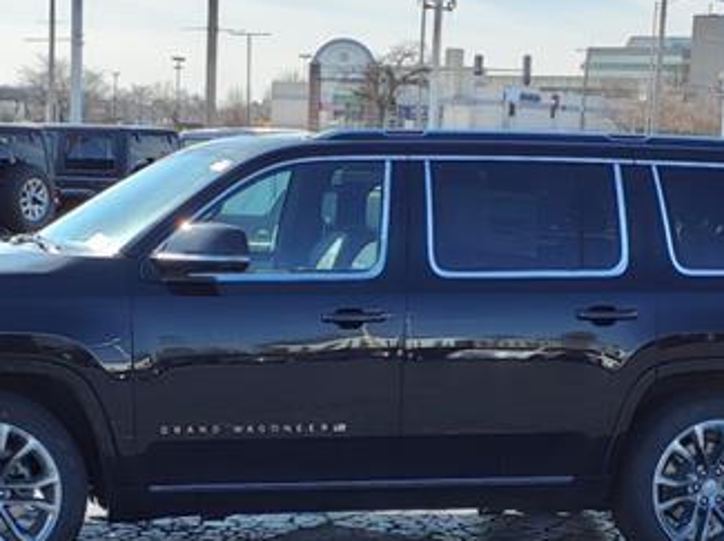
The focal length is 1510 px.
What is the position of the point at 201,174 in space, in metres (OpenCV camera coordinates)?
(-0.66, -0.40, 6.25)

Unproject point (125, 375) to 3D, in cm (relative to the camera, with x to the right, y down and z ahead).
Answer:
(-92, 41, 584)

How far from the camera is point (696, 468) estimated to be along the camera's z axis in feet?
21.2

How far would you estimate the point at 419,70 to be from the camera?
216 ft

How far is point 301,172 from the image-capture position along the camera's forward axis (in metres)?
6.18

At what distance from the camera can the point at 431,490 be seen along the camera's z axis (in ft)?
20.1

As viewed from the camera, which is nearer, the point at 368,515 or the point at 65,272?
the point at 65,272

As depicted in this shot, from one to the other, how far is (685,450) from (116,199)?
268 centimetres

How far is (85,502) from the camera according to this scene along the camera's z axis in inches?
234

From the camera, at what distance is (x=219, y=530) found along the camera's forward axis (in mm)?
7093

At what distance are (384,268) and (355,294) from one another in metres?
0.17

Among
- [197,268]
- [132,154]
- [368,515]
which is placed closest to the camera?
[197,268]

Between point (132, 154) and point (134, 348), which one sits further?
point (132, 154)

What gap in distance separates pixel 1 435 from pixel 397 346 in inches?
63.3

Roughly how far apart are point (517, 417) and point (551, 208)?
2.94 feet

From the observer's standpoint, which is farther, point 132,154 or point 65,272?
point 132,154

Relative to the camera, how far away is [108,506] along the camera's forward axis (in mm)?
6009

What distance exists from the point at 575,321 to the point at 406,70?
71470 mm

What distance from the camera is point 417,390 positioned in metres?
6.07

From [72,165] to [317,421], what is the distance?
15.7 meters

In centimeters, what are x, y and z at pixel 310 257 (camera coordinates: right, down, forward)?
(-21, -5, 610)

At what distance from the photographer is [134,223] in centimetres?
617

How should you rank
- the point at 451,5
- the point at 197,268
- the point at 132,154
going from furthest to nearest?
the point at 451,5 → the point at 132,154 → the point at 197,268
